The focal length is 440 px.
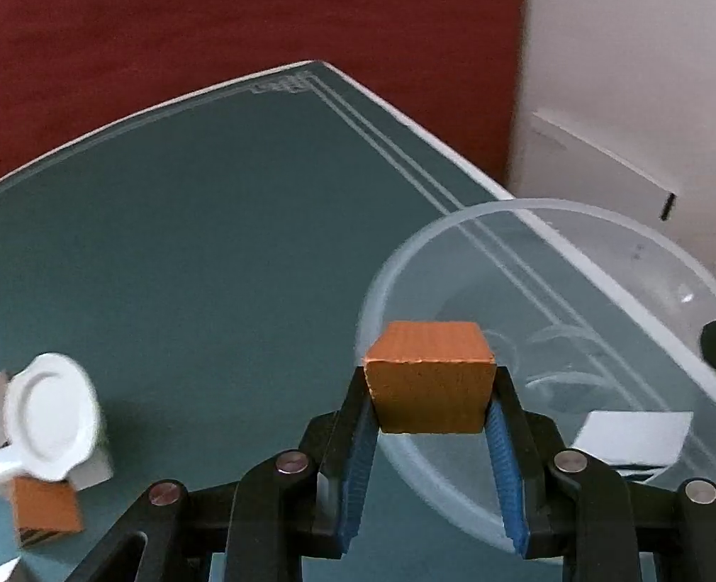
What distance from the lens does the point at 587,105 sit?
2.460 ft

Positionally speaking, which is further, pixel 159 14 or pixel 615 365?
pixel 159 14

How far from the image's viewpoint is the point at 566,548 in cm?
6.5

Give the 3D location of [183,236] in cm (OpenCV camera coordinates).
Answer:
(-13.8, -4.0, 32.3)

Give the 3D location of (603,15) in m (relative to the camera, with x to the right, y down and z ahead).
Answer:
(0.438, -0.515, 0.601)

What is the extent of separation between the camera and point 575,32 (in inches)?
26.76

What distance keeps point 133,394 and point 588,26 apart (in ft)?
2.957

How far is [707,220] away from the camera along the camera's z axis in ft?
2.006

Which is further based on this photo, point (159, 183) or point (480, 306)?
point (159, 183)

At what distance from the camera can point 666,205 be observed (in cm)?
68.1

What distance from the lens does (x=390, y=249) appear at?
0.968 ft

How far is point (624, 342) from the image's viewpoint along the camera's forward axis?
22.4 centimetres

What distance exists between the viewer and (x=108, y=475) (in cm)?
19.3

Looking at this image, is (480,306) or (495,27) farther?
(495,27)

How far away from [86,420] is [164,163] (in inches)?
11.73

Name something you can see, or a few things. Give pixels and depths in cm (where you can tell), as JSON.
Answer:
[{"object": "white toy toilet", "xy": [51, 418]}, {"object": "green table", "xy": [185, 228], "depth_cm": 32.9}, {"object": "orange wooden block", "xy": [431, 385], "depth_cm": 10.4}, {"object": "clear plastic bowl", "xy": [703, 280]}]

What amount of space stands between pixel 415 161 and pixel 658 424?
0.284m

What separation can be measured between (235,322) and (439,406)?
18.3cm
